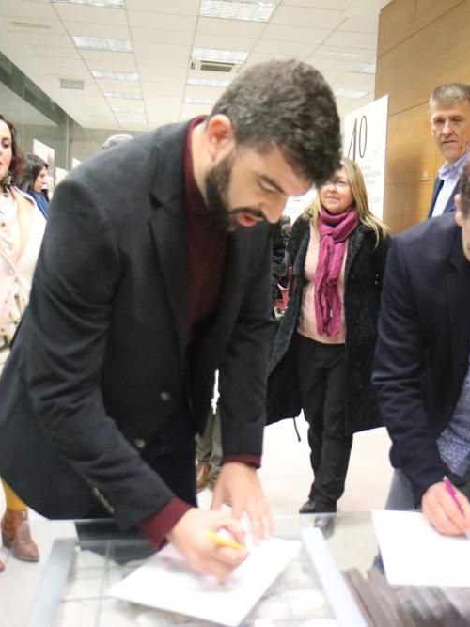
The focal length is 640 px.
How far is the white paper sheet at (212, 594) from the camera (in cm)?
86.8
